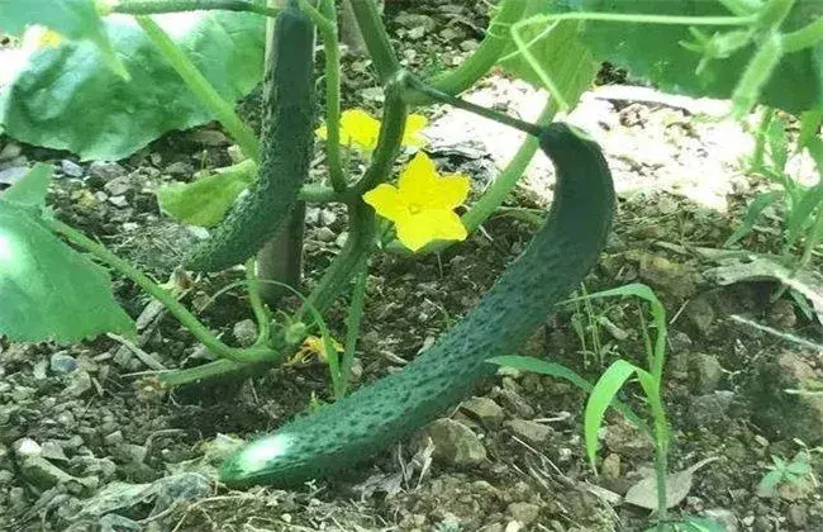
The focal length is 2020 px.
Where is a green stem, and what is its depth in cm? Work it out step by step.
Pixel: (160, 295)
Opposite edges: (51, 219), (258, 359)
Apparent size = √((258 - 51)² + (359 - 219)²) = 250 px
True size ≈ 12.4 cm
Distance from the camera = focal length · true size / apparent size = 2020 · 12.4 / 250 = 100.2 cm
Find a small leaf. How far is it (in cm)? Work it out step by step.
Pixel: (566, 376)
Opposite edges: (489, 359), (647, 426)
Apparent size = √((647 - 489)² + (426 - 359)²) = 172 px
True size ≈ 8.1 cm
Distance from the camera = focal length · true size / apparent size = 2020 · 8.1 / 172 = 95.1 cm
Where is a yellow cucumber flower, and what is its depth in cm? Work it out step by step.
Pixel: (370, 131)
Opposite edges: (317, 129), (419, 131)
Apparent size = √((419 - 317)² + (131 - 129)²) = 102 px
True size ≈ 5.5 cm
Distance from the camera = focal length · true size / apparent size = 2020 · 5.5 / 102 = 108.9 cm
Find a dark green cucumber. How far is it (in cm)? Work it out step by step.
Pixel: (460, 343)
Opposite edges: (228, 484), (612, 191)
Apparent size = √((612 - 228)² + (484 - 191)²) = 483 px
True size ≈ 23.8 cm
Distance from the camera = focal length · true size / apparent size = 2020 · 23.8 / 483 = 99.5 cm
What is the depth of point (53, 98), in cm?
115.3
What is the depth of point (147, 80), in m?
1.130
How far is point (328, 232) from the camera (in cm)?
120.0
